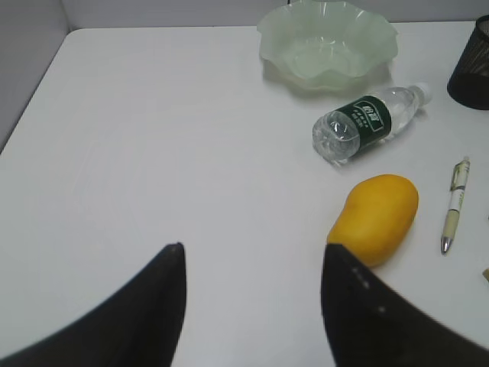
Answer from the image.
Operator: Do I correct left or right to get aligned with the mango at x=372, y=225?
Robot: right
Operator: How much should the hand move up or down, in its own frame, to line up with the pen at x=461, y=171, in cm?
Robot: The up/down move of the end effector in its own frame that lines it up with the pen at x=461, y=171 is 8.3 centimeters down.
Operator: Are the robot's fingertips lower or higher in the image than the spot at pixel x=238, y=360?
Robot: The robot's fingertips are higher in the image.
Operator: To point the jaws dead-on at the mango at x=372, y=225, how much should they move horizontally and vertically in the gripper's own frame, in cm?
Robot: Move the gripper 11.2 centimeters to the right and 9.4 centimeters down.
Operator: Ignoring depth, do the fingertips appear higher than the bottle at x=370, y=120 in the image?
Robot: No.
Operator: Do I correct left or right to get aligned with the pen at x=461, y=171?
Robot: right
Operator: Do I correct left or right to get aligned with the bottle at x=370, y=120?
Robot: right
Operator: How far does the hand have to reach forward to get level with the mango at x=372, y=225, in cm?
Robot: Looks like 20.4 centimeters.
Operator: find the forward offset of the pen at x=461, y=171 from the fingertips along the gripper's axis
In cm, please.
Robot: It's 30.8 centimeters.
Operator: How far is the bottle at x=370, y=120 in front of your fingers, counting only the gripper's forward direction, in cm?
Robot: 32.5 centimeters.
